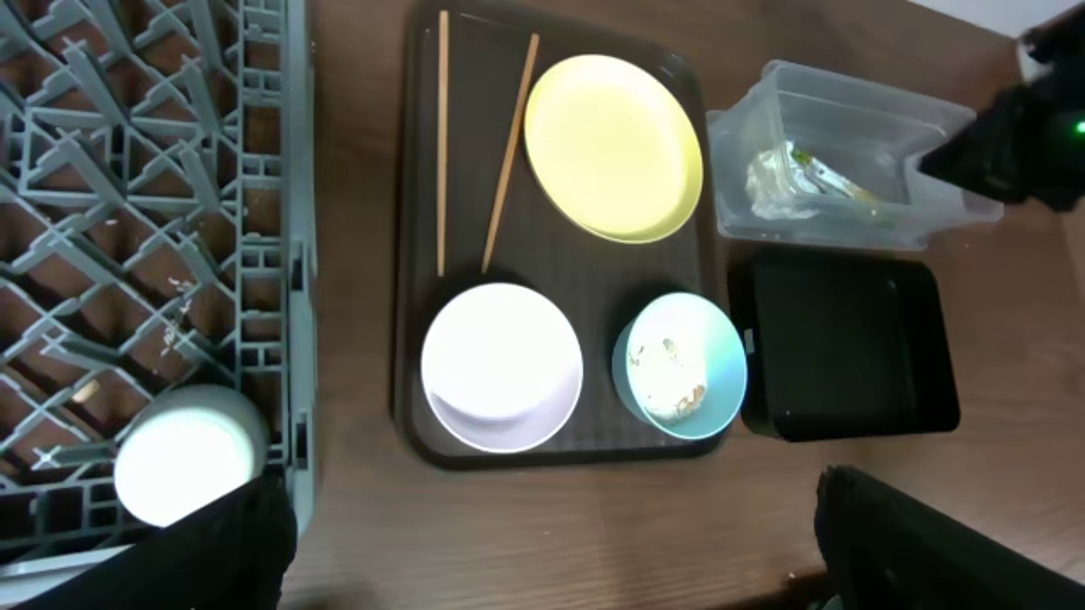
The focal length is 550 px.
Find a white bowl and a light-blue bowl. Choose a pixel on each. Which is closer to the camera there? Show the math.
White bowl: at (502, 361), depth ≈ 43.1 cm
Light-blue bowl: at (680, 314), depth ≈ 48.7 cm
Depths: 43.1 < 48.7
Answer: white bowl
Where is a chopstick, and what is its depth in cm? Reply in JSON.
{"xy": [533, 48], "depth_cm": 50.8}
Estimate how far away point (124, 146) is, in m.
0.355
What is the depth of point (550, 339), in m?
0.426
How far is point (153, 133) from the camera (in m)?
0.366
